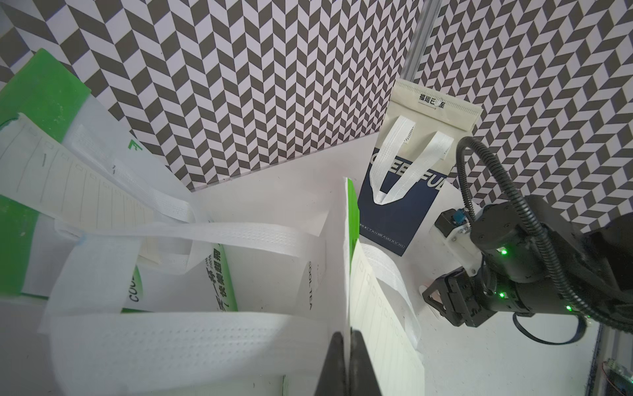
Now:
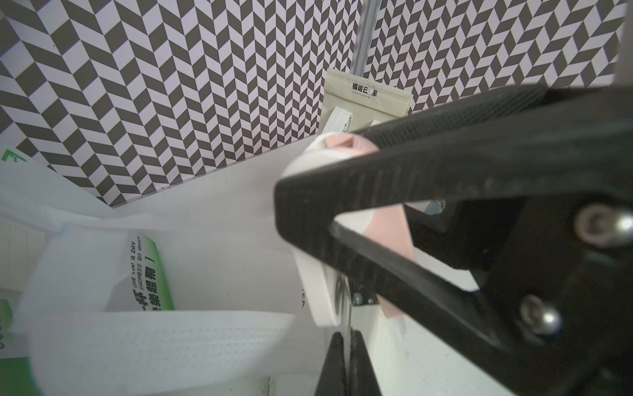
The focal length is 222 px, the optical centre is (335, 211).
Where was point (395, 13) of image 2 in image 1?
[453, 20]
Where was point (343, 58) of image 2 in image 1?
[394, 65]
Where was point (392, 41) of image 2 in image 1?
[447, 48]
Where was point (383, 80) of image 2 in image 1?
[434, 87]
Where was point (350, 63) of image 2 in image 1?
[401, 70]
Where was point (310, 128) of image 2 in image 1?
[355, 131]
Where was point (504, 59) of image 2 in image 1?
[575, 70]
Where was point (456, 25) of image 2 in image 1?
[521, 33]
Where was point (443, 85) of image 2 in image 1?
[500, 95]
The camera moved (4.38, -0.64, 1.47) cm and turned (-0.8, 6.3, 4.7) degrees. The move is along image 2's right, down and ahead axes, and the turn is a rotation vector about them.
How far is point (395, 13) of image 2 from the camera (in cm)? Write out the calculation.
In image 1: (453, 20)
Lens distortion: small, but non-square pixels can throw off triangulation
Depth by eye ≈ 56.8 cm
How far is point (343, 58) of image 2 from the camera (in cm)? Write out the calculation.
In image 1: (394, 65)
Lens distortion: small, but non-square pixels can throw off triangulation
Depth by eye ≈ 61.5 cm
